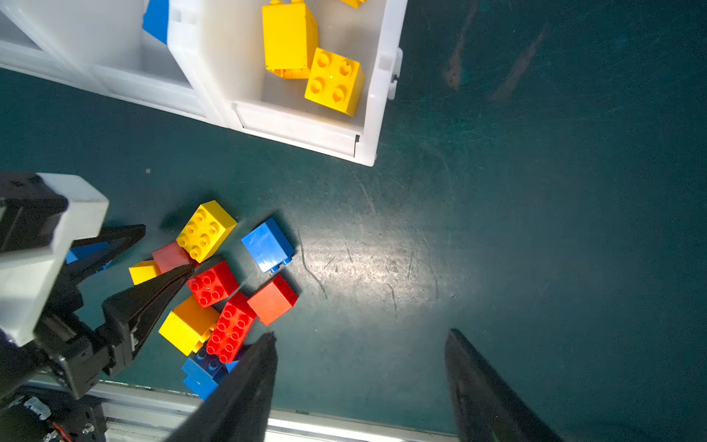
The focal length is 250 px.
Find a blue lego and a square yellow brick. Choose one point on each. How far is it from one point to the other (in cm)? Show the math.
Blue lego: at (266, 243), depth: about 23.4 cm
Square yellow brick: at (190, 323), depth: about 24.8 cm
Offset in the image plane: about 11.2 cm
Depth offset = 24.8 - 23.4 = 1.4 cm
Total distance = sqrt(offset in the image plane^2 + depth offset^2) = sqrt(11.2^2 + 1.4^2) = 11.3 cm
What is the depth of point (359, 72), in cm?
18.0
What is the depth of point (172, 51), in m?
0.14
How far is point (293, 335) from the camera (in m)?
0.27
